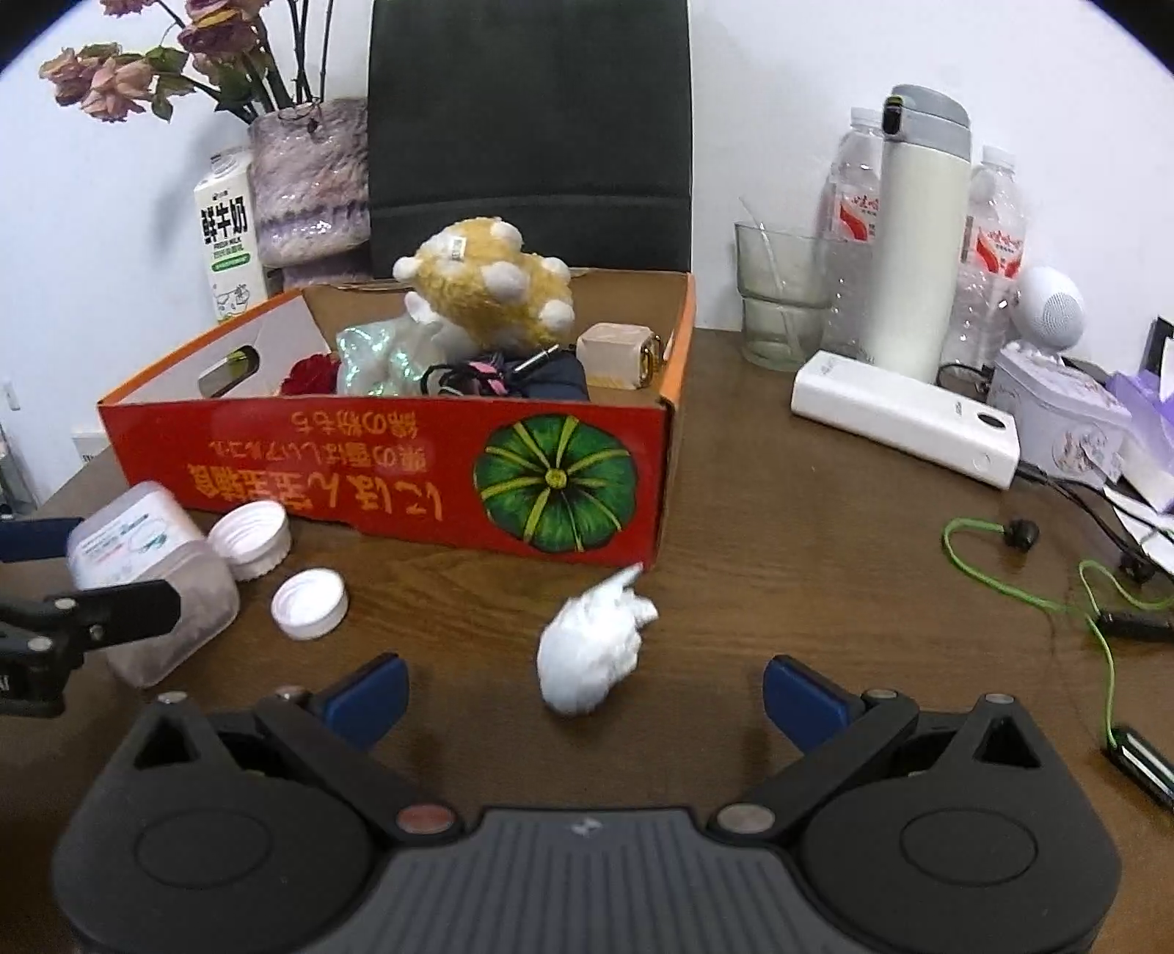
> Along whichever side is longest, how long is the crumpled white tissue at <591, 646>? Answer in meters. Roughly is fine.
0.04
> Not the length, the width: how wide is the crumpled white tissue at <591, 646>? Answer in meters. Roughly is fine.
0.03
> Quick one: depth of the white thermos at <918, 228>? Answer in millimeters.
266
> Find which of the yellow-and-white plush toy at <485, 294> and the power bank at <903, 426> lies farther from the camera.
power bank
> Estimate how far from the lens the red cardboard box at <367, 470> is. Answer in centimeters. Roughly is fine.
20
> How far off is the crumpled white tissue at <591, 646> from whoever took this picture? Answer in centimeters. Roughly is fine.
15
